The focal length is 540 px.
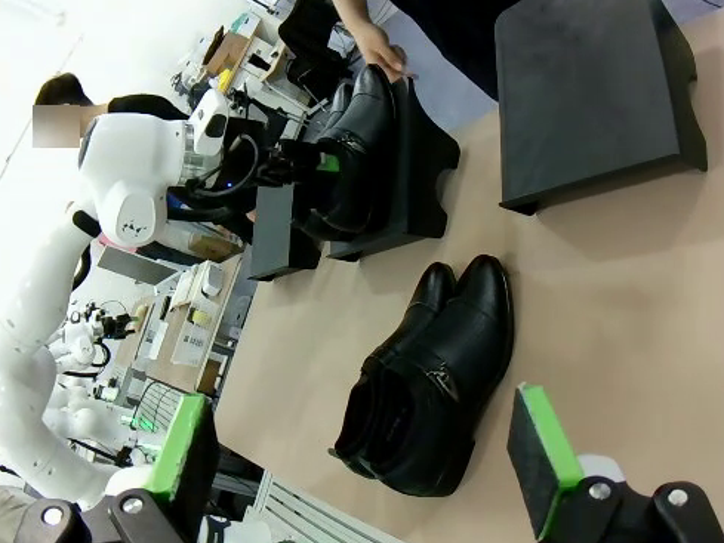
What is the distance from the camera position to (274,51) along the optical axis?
4514 millimetres

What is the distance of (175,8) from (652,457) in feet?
18.345

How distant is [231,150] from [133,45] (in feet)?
18.688

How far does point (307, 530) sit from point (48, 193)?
492.4 cm

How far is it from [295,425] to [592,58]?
70.7 cm

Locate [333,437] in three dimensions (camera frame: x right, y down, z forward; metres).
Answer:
(-0.040, 0.243, 0.763)

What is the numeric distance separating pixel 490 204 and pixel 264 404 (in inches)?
23.55

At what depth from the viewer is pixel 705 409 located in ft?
1.121

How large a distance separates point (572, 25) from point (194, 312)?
1965mm

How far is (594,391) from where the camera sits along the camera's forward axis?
439mm

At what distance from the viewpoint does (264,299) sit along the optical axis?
4.052ft

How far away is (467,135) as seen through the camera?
783 millimetres

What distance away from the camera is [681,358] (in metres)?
0.376

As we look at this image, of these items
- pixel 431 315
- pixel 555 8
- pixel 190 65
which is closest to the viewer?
pixel 555 8

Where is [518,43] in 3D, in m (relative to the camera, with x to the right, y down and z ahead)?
(0.177, -0.253, 0.547)

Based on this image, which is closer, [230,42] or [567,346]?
[567,346]

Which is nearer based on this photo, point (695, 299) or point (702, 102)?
point (695, 299)

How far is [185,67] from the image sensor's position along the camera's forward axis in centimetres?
539.8

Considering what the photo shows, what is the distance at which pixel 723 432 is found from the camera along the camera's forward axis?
0.321 m

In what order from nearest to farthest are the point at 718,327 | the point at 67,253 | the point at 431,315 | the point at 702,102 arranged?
the point at 718,327, the point at 702,102, the point at 431,315, the point at 67,253

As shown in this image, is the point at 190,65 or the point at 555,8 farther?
the point at 190,65

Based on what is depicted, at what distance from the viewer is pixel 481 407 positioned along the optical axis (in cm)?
54.3

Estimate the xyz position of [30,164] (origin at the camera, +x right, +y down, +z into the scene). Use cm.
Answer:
(-326.1, -104.0, 453.2)
